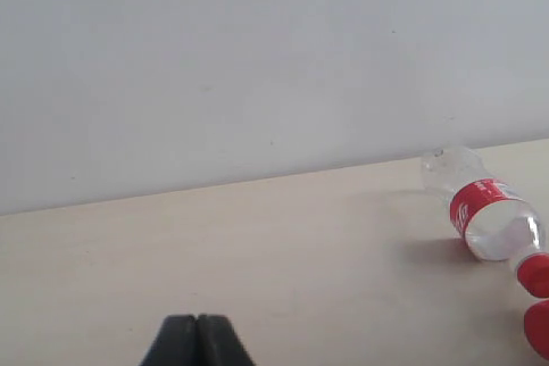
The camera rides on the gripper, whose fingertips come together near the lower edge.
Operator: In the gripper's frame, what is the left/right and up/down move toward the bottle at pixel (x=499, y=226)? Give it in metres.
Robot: 0.255 to the right and 0.110 down
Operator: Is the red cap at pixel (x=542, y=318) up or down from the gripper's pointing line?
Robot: down
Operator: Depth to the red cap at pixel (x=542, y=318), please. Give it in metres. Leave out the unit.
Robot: 0.378
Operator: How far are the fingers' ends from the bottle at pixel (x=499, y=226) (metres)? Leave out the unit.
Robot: 0.439
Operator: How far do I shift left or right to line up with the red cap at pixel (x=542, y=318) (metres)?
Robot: 0.230 to the right
